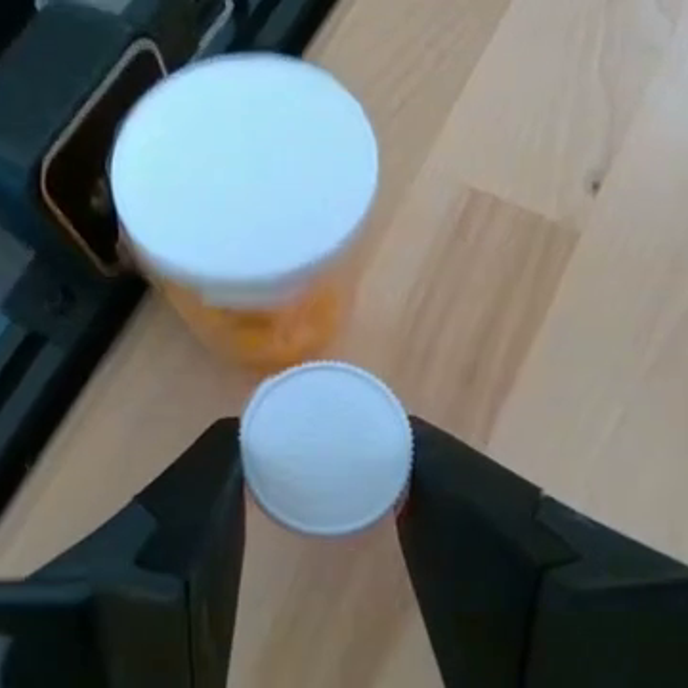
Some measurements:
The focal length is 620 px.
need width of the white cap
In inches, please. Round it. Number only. 1
